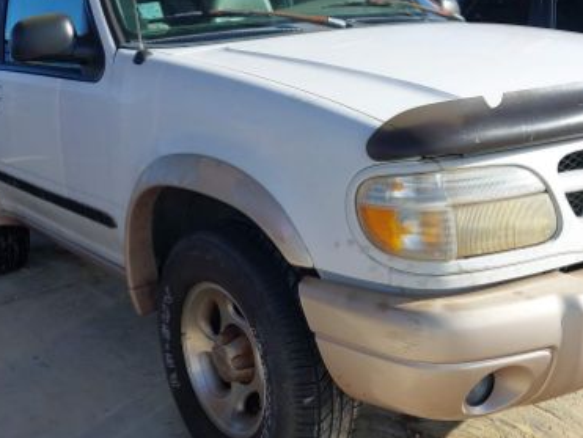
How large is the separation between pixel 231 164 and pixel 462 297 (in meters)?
0.79

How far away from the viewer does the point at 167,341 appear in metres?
2.93

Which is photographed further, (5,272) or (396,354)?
(5,272)

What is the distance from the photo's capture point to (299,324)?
7.73 ft

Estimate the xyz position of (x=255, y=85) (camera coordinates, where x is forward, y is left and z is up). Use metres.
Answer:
(2.46, 0.11, 0.39)

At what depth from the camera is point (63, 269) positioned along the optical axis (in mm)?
5238

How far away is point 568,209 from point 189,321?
130 cm

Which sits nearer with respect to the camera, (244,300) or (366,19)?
(244,300)

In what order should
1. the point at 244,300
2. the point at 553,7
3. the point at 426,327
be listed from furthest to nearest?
the point at 553,7 → the point at 244,300 → the point at 426,327

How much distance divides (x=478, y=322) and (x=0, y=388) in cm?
243

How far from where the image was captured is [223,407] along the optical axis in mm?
2849

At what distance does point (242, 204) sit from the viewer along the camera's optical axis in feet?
7.84

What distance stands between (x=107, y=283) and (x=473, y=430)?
2.59 m

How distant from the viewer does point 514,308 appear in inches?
80.8

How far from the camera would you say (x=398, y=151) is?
2024 millimetres

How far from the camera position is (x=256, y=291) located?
238cm

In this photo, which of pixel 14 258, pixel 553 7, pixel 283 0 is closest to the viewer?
pixel 283 0

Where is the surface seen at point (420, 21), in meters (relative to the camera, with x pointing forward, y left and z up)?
(3.59, -0.55, 0.84)

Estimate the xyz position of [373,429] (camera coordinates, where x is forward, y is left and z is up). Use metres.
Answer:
(3.14, -0.30, -0.79)

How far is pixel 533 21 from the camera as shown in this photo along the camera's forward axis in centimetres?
678

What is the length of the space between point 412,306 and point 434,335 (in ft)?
0.29

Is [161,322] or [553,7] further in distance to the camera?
[553,7]

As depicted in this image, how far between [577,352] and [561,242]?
0.28m
